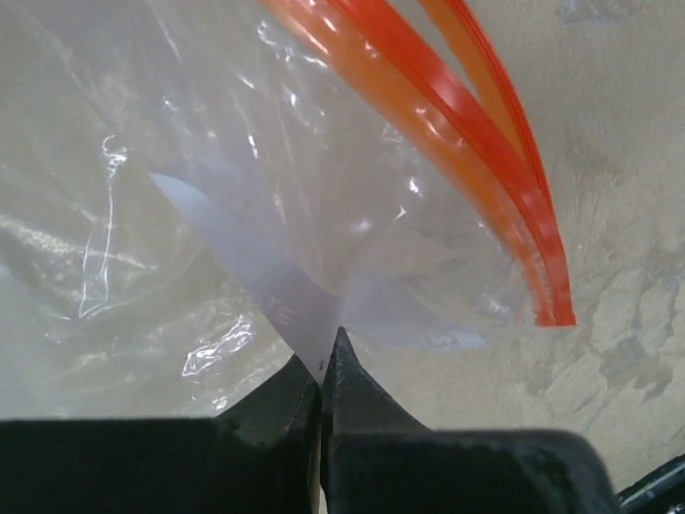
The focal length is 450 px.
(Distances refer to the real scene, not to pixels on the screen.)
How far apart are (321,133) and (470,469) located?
0.155 metres

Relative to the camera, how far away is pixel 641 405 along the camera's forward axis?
0.239m

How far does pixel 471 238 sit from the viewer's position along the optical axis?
18.9 centimetres

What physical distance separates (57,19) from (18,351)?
12.4 cm

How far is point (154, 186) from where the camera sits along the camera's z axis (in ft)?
0.557

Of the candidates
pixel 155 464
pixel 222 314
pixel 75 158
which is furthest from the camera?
pixel 222 314

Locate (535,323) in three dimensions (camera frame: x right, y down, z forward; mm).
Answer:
(91, 32, 211)

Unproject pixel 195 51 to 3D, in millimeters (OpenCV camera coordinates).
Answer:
(-51, -72, 159)

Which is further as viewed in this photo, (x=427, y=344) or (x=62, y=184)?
(x=427, y=344)

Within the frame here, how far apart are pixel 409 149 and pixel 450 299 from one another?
0.225ft

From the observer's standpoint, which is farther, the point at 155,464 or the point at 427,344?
the point at 427,344

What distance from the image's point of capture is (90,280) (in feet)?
0.572

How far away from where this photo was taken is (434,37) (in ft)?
0.542

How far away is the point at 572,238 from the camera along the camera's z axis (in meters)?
0.199

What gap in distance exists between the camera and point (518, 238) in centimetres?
19.1

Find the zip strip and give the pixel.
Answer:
(471,156)

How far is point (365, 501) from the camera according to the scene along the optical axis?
1.19 inches

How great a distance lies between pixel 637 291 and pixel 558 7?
5.31 inches
